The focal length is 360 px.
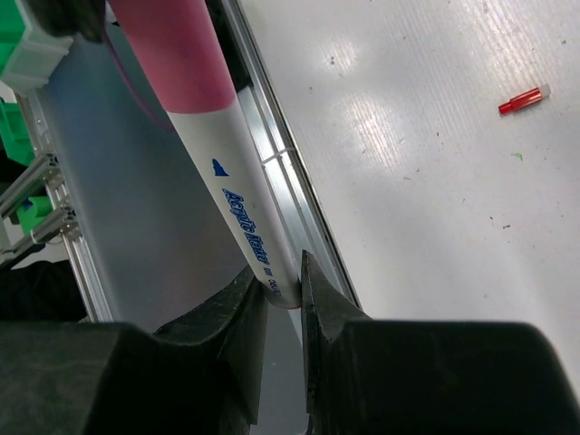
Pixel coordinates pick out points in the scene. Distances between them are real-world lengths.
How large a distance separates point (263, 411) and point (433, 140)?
45.8cm

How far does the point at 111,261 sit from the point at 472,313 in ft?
2.069

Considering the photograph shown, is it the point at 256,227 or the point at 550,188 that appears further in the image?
the point at 550,188

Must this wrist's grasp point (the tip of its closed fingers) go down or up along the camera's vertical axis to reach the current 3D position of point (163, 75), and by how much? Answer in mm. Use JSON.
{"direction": "up", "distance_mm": 41}

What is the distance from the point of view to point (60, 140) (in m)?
0.727

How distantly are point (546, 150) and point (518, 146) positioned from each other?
0.076 feet

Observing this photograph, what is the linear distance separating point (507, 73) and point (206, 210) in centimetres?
41.8

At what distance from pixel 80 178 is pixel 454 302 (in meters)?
0.706

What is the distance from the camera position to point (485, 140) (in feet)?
1.151

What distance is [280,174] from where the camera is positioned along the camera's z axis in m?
0.472

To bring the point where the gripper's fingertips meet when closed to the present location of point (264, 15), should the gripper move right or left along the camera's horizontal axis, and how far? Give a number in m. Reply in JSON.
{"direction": "left", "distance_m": 0.037}

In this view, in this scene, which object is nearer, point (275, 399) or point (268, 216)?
point (268, 216)

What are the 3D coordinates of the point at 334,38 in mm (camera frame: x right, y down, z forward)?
(45, -208, 416)

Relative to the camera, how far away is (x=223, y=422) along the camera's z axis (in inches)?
2.79

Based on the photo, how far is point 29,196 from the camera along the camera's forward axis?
0.801m

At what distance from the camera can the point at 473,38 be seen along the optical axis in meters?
0.345

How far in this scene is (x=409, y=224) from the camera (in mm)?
398

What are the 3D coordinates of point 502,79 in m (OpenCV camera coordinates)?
(0.197, -0.130, 0.337)

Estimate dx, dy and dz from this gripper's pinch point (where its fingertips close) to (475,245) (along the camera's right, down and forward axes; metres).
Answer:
(0.190, 0.012, 0.217)

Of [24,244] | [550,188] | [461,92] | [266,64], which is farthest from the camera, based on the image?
[24,244]

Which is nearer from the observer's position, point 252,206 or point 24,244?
point 252,206

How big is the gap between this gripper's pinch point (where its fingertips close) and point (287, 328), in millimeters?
376

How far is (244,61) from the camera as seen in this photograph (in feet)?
1.552

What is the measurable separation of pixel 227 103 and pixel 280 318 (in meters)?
0.471

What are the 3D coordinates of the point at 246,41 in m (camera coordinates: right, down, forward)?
(-0.068, -0.233, 0.473)

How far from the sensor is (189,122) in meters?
0.063

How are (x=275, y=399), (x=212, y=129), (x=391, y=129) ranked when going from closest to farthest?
(x=212, y=129) → (x=391, y=129) → (x=275, y=399)
